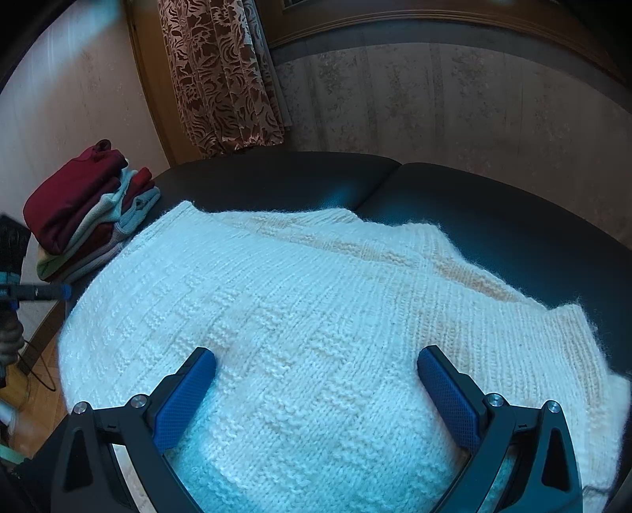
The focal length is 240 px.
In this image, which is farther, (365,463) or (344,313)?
(344,313)

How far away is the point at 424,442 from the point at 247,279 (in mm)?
154

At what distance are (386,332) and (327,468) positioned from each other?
0.082 meters

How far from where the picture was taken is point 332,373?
118 millimetres

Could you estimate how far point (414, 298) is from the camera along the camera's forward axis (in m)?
0.146

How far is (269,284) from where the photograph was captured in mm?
168

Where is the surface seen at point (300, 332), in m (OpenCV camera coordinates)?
(-0.008, 0.037, 0.139)

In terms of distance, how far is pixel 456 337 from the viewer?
0.121m

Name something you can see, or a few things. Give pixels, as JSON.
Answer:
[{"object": "patterned curtain", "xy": [225, 75]}]

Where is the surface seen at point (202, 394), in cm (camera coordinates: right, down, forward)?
(-5.9, 6.5, 10.5)

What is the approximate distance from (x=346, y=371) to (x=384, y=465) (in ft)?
0.180

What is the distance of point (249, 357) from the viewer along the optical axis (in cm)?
12.9

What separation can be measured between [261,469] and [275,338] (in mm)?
77

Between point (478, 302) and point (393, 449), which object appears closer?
point (393, 449)

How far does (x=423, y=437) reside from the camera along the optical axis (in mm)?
85

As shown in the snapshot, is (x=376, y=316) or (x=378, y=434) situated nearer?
(x=378, y=434)

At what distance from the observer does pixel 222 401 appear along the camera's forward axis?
0.358 ft

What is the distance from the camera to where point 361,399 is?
0.347 feet
